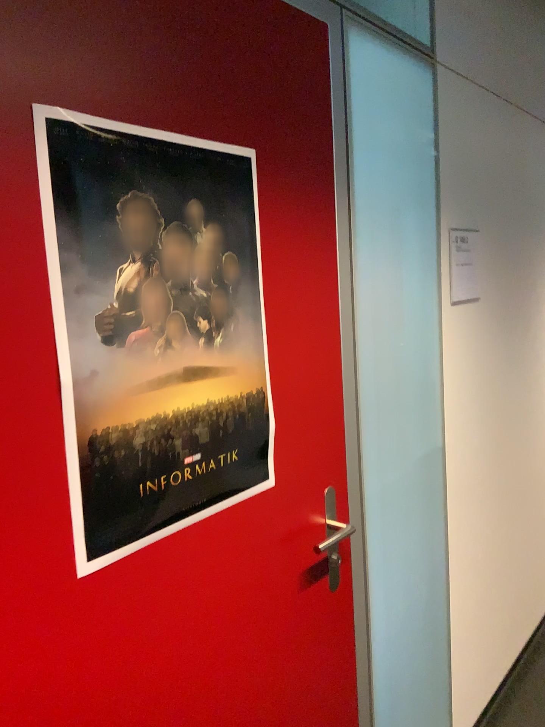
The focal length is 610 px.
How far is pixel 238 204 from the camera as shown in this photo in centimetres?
105

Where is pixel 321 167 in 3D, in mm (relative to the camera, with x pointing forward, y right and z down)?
(1262, 103, -391)

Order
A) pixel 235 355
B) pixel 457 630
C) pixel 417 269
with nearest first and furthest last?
pixel 235 355 < pixel 417 269 < pixel 457 630

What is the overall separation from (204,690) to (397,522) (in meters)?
0.72

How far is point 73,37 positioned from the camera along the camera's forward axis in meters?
0.80

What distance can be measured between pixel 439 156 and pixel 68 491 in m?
1.39

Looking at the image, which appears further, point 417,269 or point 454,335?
point 454,335

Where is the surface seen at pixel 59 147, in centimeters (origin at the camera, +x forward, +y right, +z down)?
(78, -27, -27)

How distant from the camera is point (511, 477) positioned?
7.28 ft

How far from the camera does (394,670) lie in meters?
1.61

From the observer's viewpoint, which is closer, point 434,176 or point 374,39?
point 374,39

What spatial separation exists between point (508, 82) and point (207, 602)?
1.99 m

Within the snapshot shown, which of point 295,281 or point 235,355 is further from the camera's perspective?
point 295,281

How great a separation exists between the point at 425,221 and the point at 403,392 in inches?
18.8

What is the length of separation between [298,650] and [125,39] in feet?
3.78

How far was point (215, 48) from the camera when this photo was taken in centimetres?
101

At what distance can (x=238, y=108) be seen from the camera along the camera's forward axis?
1056mm

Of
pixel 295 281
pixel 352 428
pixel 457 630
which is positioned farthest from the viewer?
pixel 457 630

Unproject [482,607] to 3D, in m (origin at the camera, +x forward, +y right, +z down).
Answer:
(2.12, 0.74, 0.88)

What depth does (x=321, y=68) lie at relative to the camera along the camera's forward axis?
4.09 ft

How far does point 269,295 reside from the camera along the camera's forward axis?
114 centimetres

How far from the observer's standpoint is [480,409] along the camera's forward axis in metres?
2.13

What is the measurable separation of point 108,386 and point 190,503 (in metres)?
0.26
